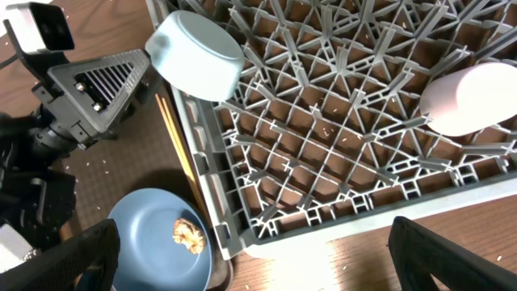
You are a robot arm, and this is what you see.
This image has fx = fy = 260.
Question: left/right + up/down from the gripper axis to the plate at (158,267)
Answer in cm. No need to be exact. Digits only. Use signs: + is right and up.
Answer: (-17, -31)

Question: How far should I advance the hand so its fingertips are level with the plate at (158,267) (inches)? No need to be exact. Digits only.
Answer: 10

